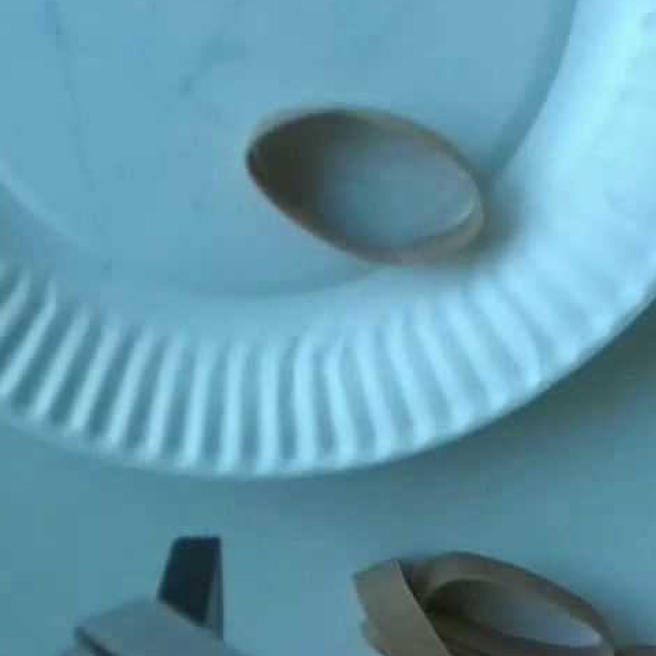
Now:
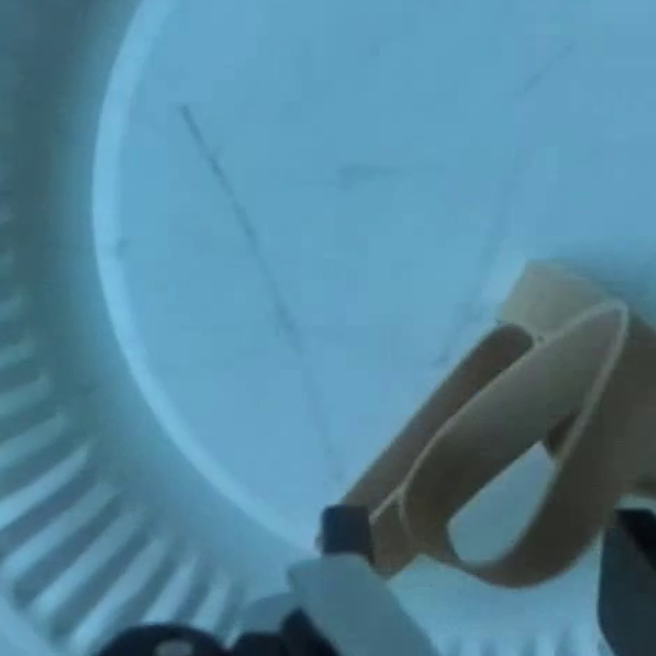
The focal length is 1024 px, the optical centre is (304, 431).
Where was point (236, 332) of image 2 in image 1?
[20, 42]
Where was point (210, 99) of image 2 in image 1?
out of view
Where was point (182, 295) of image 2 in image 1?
out of view
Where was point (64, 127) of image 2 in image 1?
out of view
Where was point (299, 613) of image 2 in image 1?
on the gripper
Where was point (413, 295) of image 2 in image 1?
[172, 35]
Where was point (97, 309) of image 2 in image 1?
out of view
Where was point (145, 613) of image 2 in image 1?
out of view
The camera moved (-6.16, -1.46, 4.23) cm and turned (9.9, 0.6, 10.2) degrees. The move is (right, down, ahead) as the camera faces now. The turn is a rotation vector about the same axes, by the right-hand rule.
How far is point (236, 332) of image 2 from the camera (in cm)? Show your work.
Match in image 1: (20, 42)
Lens distortion: small
Without the rotation = (20, 42) rotated by (-9.9, -0.6, -10.2) degrees = (-25, 286)
Parallax in x = -25 - 236 = -261 px
Pixels from centre = -25 - 304 = -329 px
Depth = (focal length * move right - pixels from centre * move ahead) / parallax = (1024 * (-6.16) - (-329) * 4.23) / (-261) = (-6307.84 - (-1391.67)) / (-261) = -4916.17 / (-261) = 18.8 cm
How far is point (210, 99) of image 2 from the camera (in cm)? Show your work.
Match in image 1: out of view, so can't triangulate
Depth by eye ~ 17.7 cm
